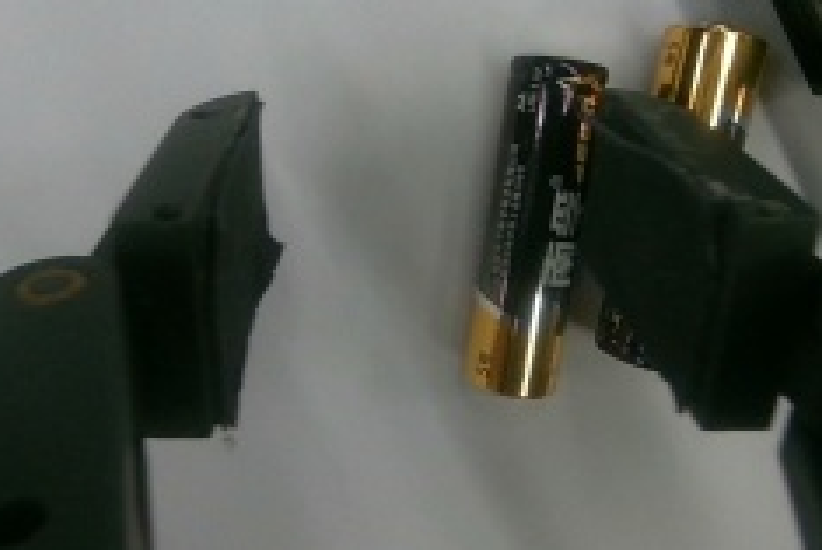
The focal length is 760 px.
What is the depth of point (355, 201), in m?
0.120
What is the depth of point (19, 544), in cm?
4.7
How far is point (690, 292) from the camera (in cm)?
7.5
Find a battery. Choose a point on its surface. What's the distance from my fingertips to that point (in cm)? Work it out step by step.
Where the fingertips would meet: at (433, 212), depth ≈ 11.2 cm
Battery: at (550, 96), depth ≈ 10.6 cm
Forward = object depth - fingertip depth = 10.6 - 11.2 = -0.6 cm
Right of the fingertips ≈ 1.6 cm
Down from the fingertips ≈ -1.6 cm
Straight-line distance = sqrt(forward^2 + right^2 + down^2) = sqrt((-0.6)^2 + 1.6^2 + (-1.6)^2) = 2.3 cm
